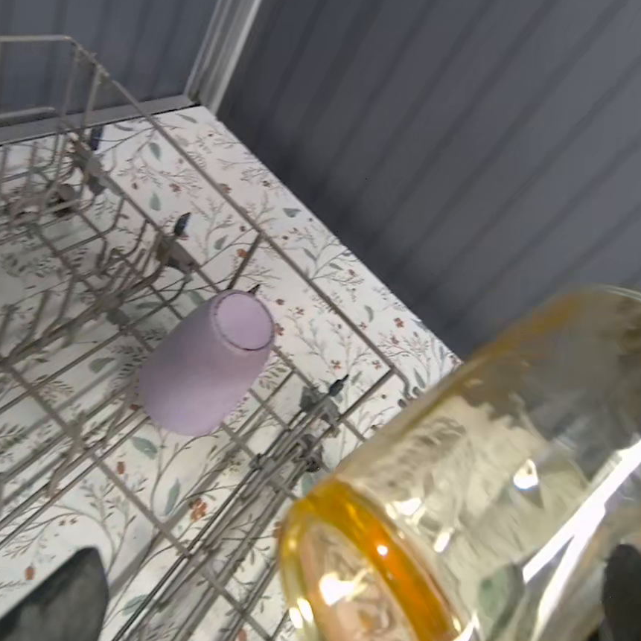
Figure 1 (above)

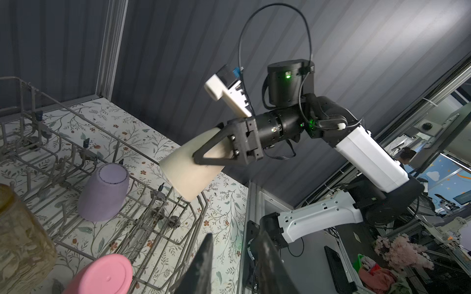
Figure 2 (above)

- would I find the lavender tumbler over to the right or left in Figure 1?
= left
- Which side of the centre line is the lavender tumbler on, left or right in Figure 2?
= left
